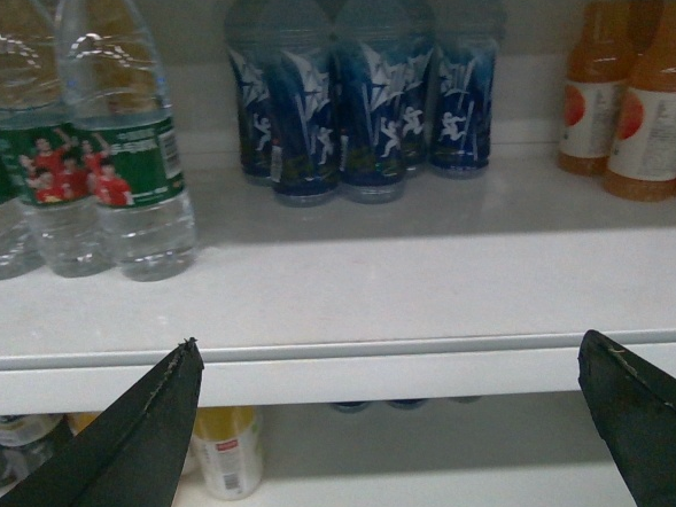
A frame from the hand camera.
As far as I can tell, the shelf near <347, 282> is 34 centimetres from the camera.
Along the camera's viewing axis, the spot at pixel <364, 155> is 44 centimetres out.
The 3D distance between the shelf near <347, 282> and the spot at pixel <364, 155> comes to 15 centimetres.
The scene depth at the spot at pixel <263, 126> is 48 centimetres.
The distance of the spot at pixel <305, 98> from the spot at pixel <280, 124> is about 3 centimetres.
